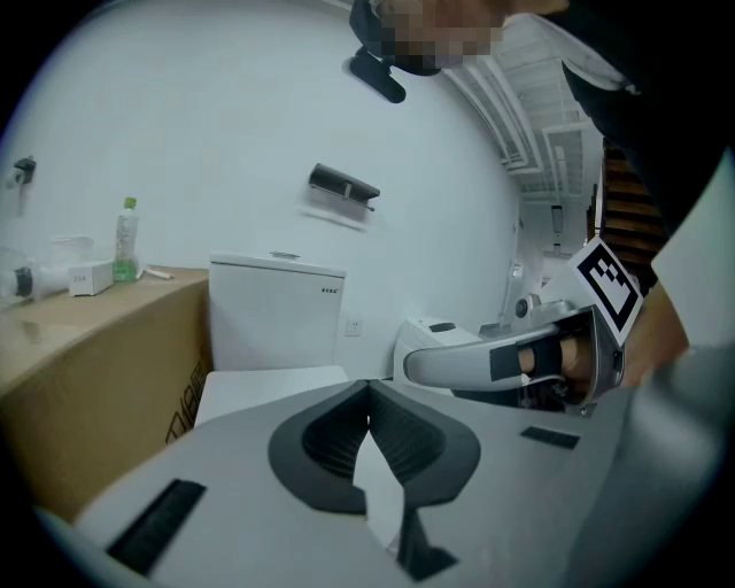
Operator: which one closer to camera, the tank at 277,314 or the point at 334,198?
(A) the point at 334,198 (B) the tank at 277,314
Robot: (B)
